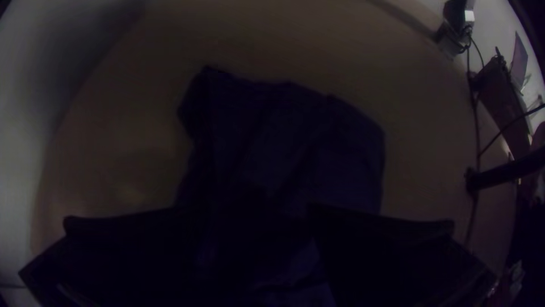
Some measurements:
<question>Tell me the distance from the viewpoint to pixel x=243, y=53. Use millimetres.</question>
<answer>~246 mm</answer>
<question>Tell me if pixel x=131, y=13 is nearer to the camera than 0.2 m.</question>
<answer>Nope</answer>
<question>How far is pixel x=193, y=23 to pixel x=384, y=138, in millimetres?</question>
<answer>~351 mm</answer>
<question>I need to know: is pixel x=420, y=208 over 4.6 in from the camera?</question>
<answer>Yep</answer>
